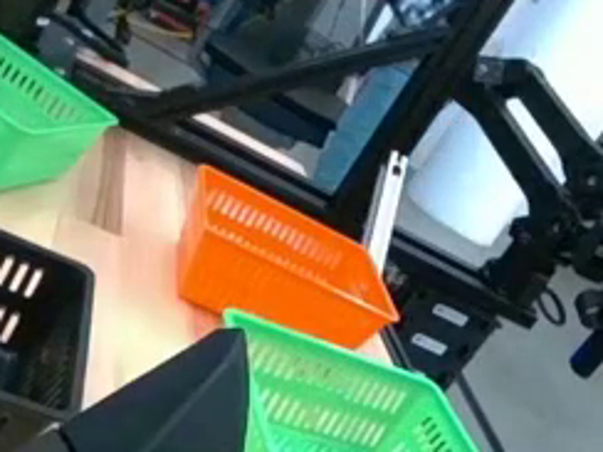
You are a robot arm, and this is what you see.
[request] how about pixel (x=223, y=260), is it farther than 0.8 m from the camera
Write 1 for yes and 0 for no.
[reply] 0
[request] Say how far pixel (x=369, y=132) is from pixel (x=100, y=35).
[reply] 0.283 m
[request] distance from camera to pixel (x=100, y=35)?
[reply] 0.775 m
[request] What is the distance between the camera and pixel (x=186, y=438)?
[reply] 0.082 m
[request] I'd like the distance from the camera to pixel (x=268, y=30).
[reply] 2.864 m
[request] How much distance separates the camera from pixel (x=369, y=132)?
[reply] 0.842 m
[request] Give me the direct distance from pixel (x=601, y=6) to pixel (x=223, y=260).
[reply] 3.766 m
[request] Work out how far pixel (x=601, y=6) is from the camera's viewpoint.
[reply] 3.803 m
